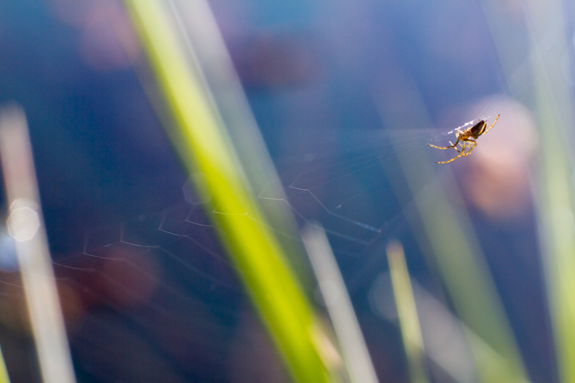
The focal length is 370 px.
**Compute the real length of the spider at 467,139.**
0.6 in

